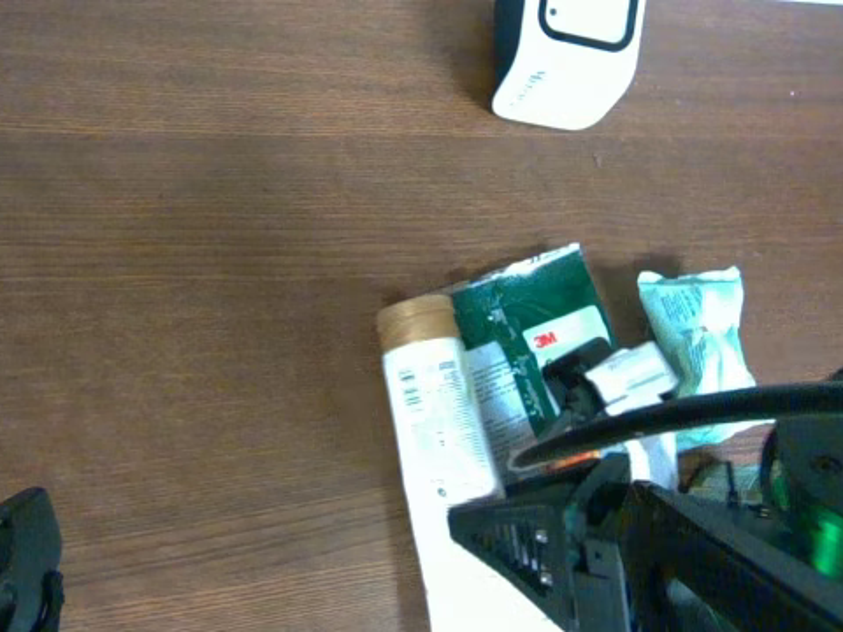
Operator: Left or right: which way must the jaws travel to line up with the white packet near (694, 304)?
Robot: right
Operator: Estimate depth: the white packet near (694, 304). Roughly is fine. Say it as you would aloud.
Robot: fifteen inches
